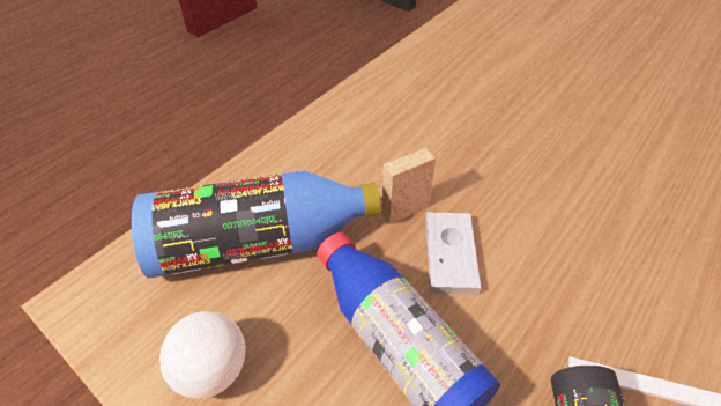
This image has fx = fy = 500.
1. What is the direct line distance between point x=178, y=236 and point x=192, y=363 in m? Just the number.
0.101
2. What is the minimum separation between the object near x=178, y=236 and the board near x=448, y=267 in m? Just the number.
0.046
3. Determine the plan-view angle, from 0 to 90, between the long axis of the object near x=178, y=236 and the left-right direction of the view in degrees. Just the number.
12
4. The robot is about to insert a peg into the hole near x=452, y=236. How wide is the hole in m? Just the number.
0.020
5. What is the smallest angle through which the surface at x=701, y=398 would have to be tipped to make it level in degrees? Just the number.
1
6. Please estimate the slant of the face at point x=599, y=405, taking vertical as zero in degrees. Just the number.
82
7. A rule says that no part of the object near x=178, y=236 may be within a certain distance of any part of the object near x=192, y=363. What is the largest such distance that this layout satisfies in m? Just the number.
0.046
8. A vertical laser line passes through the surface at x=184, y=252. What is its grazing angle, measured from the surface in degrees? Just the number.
19
